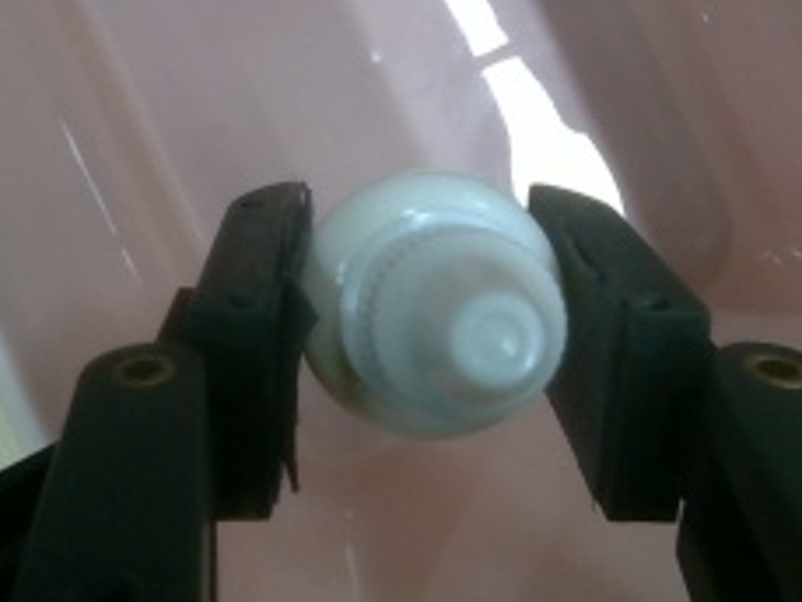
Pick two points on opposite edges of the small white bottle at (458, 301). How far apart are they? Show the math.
True size ≈ 2.5 cm
Edges: (319, 314), (557, 293)
Apparent size = √((557 − 319)² + (314 − 293)²) = 239 px
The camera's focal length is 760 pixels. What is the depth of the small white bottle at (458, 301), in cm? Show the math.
Distance = focal length × true size / apparent size = 760 × 2.5 / 239 = 7.9 cm
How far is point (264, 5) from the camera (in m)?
0.22
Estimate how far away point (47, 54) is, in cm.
21.5
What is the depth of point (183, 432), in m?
0.06
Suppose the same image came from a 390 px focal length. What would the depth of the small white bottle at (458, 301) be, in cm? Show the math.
Distance = focal length × true size / apparent size = 390 × 2.5 / 239 = 4.1 cm
